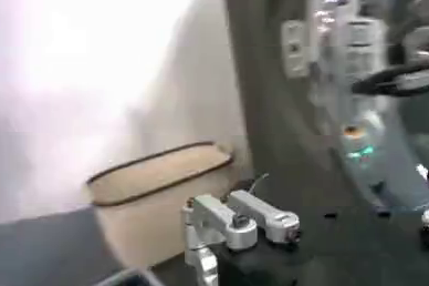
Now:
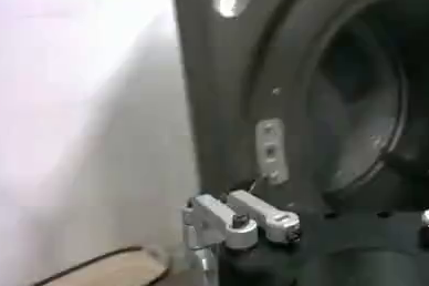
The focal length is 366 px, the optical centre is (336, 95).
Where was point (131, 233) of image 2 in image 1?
[207, 131]
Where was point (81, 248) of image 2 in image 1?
[170, 140]
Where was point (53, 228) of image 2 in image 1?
[149, 122]
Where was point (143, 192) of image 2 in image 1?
[215, 98]
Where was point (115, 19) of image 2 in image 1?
out of view
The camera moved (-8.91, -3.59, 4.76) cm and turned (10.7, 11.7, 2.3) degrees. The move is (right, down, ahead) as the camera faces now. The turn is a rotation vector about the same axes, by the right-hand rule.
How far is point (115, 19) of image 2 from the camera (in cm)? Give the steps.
Match in image 1: out of view, so can't triangulate
Depth: about 118.2 cm
